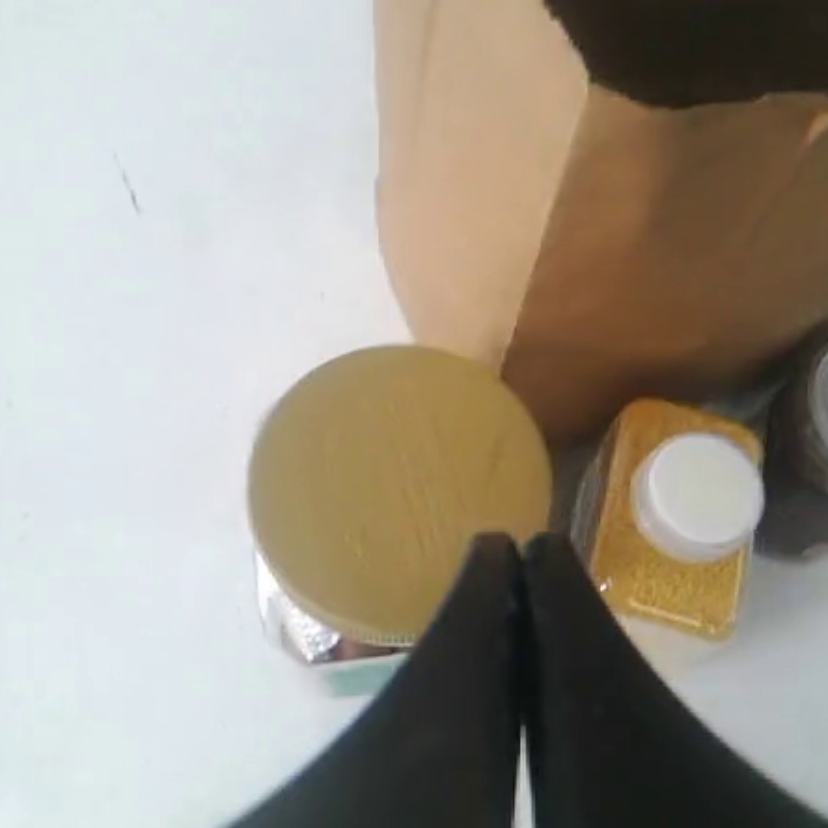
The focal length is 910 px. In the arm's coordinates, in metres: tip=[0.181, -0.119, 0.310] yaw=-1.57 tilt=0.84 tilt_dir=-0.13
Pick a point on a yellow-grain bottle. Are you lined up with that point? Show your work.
Yellow-grain bottle: pixel (676, 530)
Spot straight below the gripper: (406, 759)
Offset right in the picture ≈ 0.073 m
Offset up in the picture ≈ 0.056 m
Picture right, in the arm's axes = (cos(yaw), sin(yaw)) = (cos(-1.57), sin(-1.57)) = (0.001, -1.000)
Picture up, in the arm's axes = (-sin(yaw), cos(yaw)) = (1.000, 0.001)
Move = offset right * picture right + offset up * picture up = 0.073 * (0.001, -1.000) + 0.056 * (1.000, 0.001) = (0.056, -0.073) m
Goal = tip + move = (0.181, -0.119) + (0.056, -0.073) = (0.237, -0.192) m
Length of the move = sqrt(0.056^2 + (-0.073)^2) = 0.092 m
Lined up (within 0.02 m)? 0.092 >= 0.02, so no
